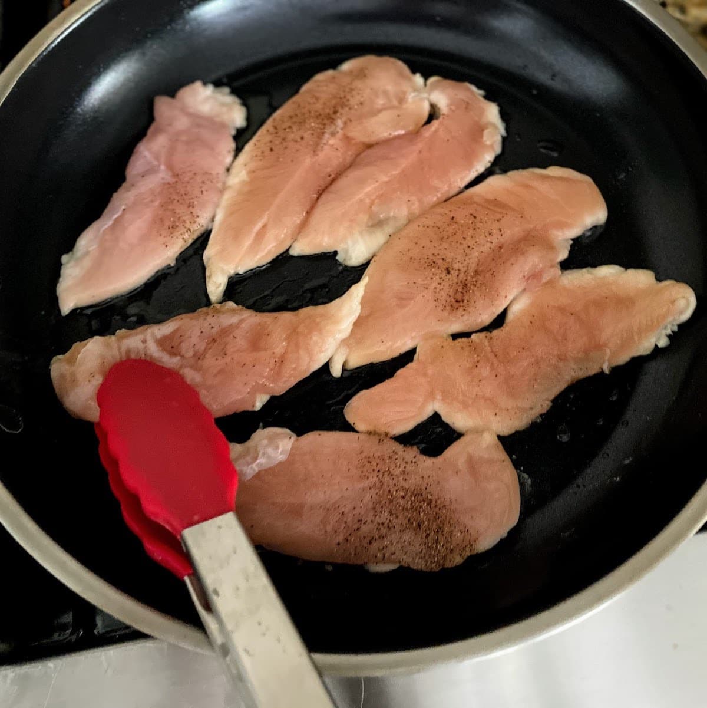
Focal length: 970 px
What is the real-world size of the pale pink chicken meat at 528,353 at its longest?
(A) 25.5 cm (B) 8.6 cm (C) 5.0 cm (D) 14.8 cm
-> (D) 14.8 cm
